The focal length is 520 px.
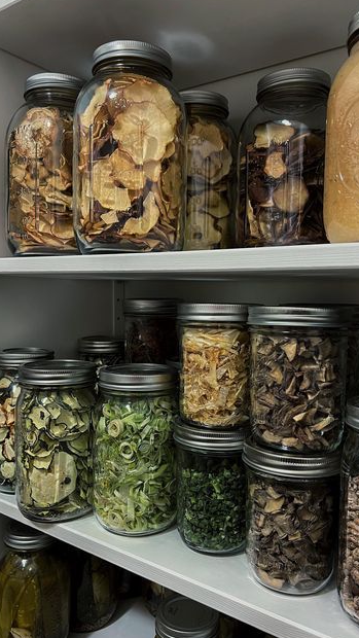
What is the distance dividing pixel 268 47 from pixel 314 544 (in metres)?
0.75

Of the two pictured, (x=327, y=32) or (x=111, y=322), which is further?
(x=111, y=322)

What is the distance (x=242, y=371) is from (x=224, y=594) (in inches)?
10.5

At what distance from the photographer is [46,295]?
1.03m

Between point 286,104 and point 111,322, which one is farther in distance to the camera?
point 111,322

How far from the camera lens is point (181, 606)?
2.85ft

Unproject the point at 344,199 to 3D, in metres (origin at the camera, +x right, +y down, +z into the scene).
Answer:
(0.17, -0.12, 0.54)

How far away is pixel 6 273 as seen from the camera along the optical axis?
82 cm

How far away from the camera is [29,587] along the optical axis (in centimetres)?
89

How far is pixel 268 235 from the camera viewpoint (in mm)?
658

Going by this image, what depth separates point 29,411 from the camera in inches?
30.5

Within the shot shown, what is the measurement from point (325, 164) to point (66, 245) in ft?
1.34

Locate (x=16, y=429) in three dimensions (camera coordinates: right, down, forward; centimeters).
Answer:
(-25, 17, 80)

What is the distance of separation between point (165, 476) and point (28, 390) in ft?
0.80

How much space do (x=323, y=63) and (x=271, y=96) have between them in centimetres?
23

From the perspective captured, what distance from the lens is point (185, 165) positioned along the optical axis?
73 centimetres

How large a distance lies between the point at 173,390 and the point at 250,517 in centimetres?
21

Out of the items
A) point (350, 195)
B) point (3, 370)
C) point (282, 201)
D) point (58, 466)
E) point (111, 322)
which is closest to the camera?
point (350, 195)

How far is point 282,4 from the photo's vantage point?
71 centimetres

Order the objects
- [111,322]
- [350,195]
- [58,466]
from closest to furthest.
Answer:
[350,195] → [58,466] → [111,322]

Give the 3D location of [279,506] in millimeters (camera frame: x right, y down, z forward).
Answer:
(119, 224, 619)

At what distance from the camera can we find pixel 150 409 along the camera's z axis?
75 centimetres

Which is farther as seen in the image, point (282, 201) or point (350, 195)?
point (282, 201)
